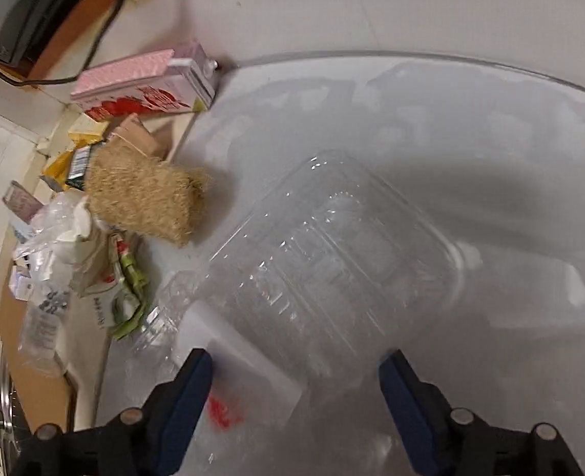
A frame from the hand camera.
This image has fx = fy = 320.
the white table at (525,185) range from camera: 0.118 meters.
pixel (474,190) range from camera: 0.130 meters.
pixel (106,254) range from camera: 0.217 meters.
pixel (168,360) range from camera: 0.181 meters.
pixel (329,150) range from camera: 0.174 meters.
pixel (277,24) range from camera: 0.183 meters.
